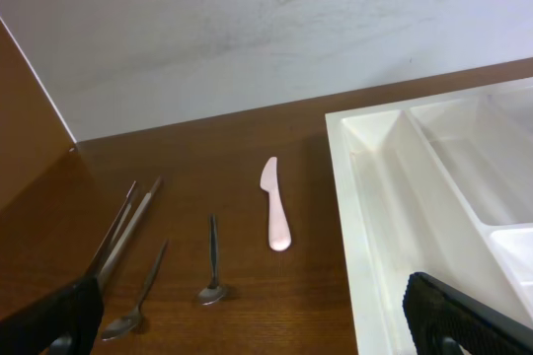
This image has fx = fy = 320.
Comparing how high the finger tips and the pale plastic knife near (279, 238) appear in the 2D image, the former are lower.
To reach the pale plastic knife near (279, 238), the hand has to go right.
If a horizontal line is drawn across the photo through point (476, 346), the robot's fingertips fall above it.
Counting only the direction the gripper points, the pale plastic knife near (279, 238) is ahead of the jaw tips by 0.19 metres.
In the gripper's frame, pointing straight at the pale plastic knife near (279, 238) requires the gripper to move down.
